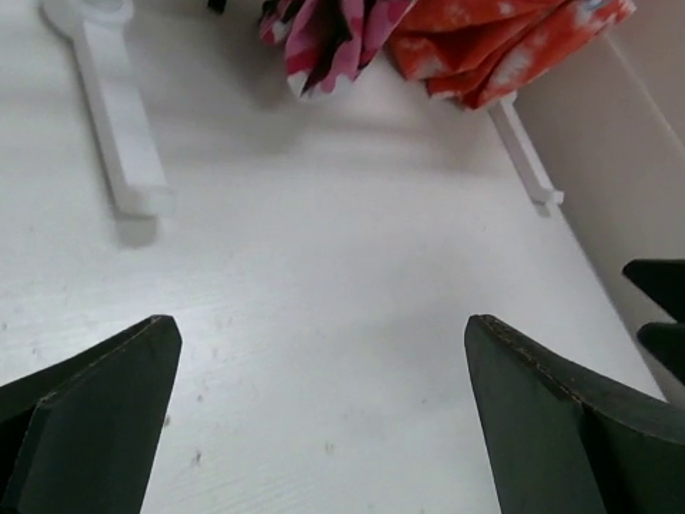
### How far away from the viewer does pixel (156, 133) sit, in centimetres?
approximately 41.0 centimetres

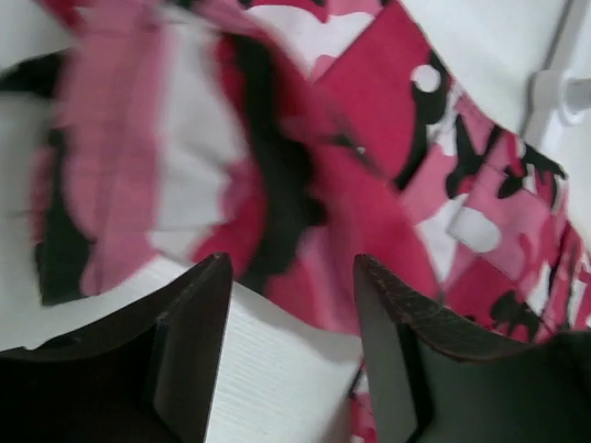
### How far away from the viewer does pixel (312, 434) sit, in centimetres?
approximately 26.7 centimetres

